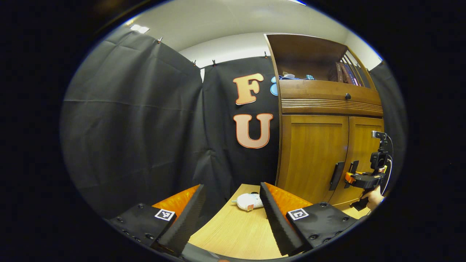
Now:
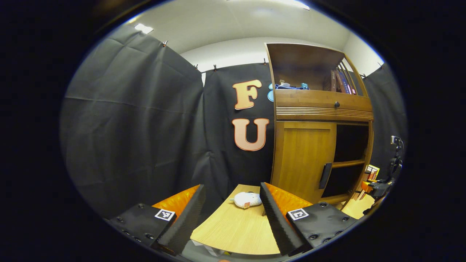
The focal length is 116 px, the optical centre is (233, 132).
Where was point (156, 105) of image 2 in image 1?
[151, 102]
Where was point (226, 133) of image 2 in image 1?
[227, 130]
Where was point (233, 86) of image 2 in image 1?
[234, 80]
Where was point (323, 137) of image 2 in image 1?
[334, 132]
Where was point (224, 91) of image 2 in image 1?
[224, 86]
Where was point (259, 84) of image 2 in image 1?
[261, 78]
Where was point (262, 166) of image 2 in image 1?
[267, 166]
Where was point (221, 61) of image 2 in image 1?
[220, 57]
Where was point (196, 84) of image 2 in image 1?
[194, 80]
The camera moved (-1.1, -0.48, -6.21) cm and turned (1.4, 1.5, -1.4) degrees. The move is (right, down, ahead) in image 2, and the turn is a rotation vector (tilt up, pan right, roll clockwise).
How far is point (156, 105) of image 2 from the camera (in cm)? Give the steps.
In image 1: (151, 102)
Lens distortion: too large to triangulate
Depth ≈ 62.3 cm
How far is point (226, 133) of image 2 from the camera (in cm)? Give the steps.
In image 1: (227, 130)
Lens distortion: small
Without the rotation = (227, 130) rotated by (-1.4, -1.5, 1.4) degrees = (224, 133)
Parallax in x = 224 − 226 = -2 px, too small to triangulate
Depth ≈ 113.3 cm
